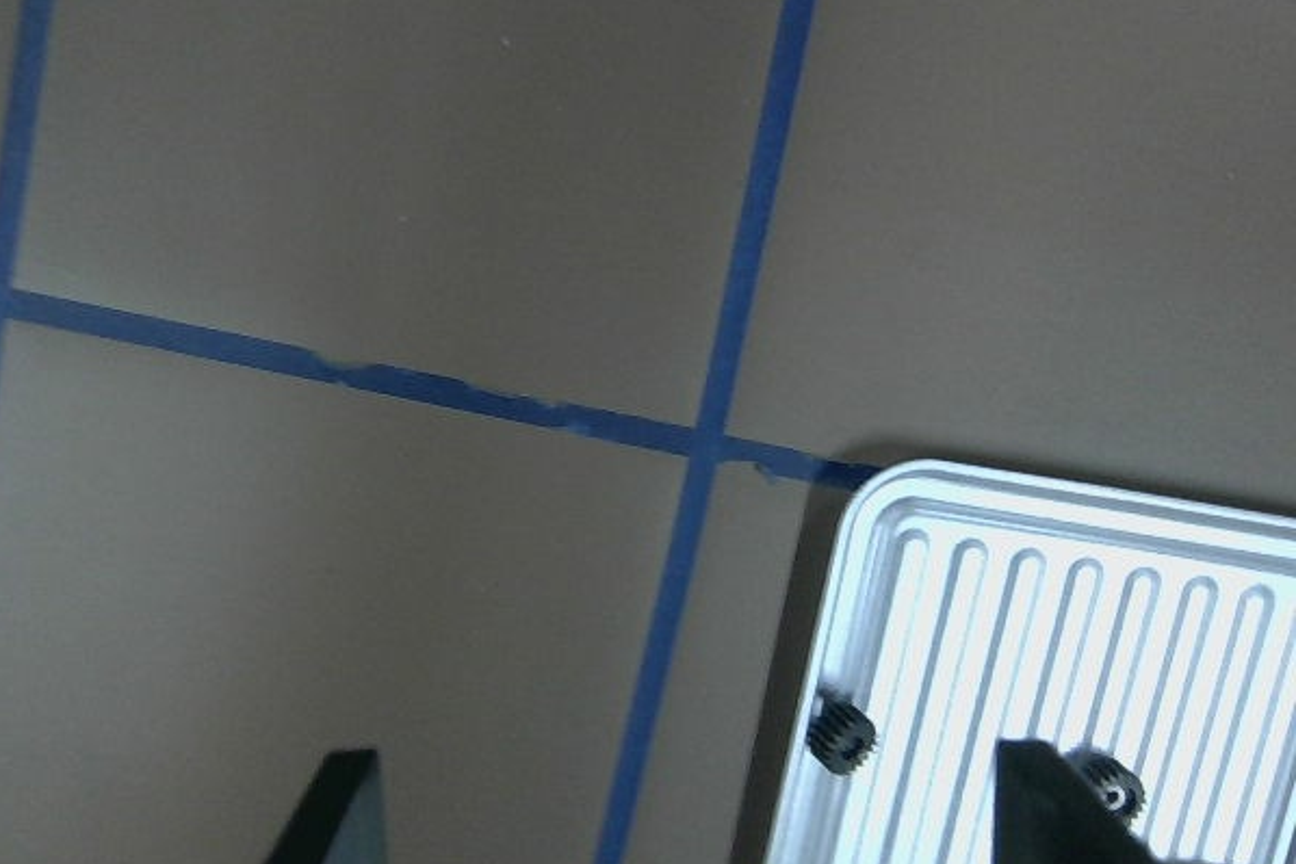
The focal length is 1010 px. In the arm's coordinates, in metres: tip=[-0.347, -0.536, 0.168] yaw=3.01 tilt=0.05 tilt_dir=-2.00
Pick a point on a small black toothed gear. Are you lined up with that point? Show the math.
Small black toothed gear: pixel (841, 739)
Going straight down, the gripper lands at: (636, 539)
Offset right in the image ≈ 0.066 m
Offset up in the image ≈ -0.065 m
Image right, in the arm's axes = (cos(yaw), sin(yaw)) = (cos(3.01), sin(3.01)) = (-0.991, 0.131)
Image up, in the arm's axes = (-sin(yaw), cos(yaw)) = (-0.131, -0.991)
Move = offset right × image right + offset up × image up = 0.066 × (-0.991, 0.131) + (-0.065) × (-0.131, -0.991) = (-0.057, 0.073) m
Target = tip + move = (-0.347, -0.536) + (-0.057, 0.073) = (-0.404, -0.463) m
Length of the move = √((-0.057)² + 0.073²) = 0.093 m
Lined up (within 0.02 m)? 0.093 ≥ 0.02, so no
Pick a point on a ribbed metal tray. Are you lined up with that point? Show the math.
Ribbed metal tray: pixel (1000, 605)
Going straight down, the gripper lands at: (636, 539)
Offset right in the image ≈ 0.123 m
Offset up in the image ≈ -0.025 m
Image right, in the arm's axes = (cos(yaw), sin(yaw)) = (cos(3.01), sin(3.01)) = (-0.991, 0.131)
Image up, in the arm's axes = (-sin(yaw), cos(yaw)) = (-0.131, -0.991)
Move = offset right × image right + offset up × image up = 0.123 × (-0.991, 0.131) + (-0.025) × (-0.131, -0.991) = (-0.119, 0.041) m
Target = tip + move = (-0.347, -0.536) + (-0.119, 0.041) = (-0.466, -0.495) m
Length of the move = √((-0.119)² + 0.041²) = 0.126 m
Lined up (within 0.02 m)? 0.126 ≥ 0.02, so no
